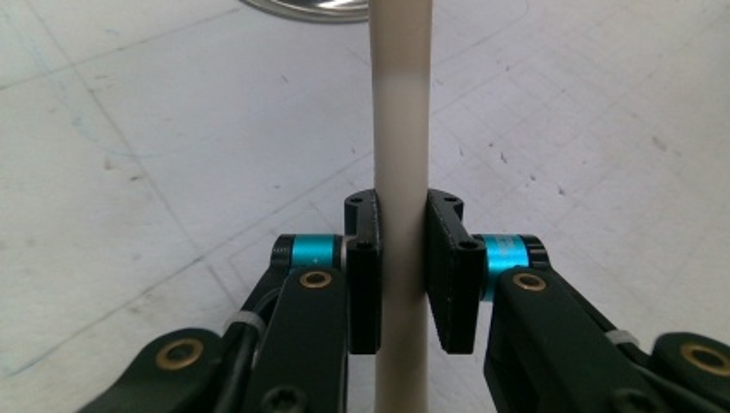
pixel x=577, y=43 vs the handle at x=400, y=172 closest: handle at x=400, y=172
straight-line distance the handle at x=400, y=172 to pixel x=64, y=85 (cm): 18
distance from pixel x=577, y=43 to pixel x=129, y=136 (cm): 26
further back: pixel x=486, y=62 or pixel x=207, y=129: pixel x=486, y=62
estimated 3D distance, pixel x=711, y=181 to pixel x=477, y=133 (cm): 12
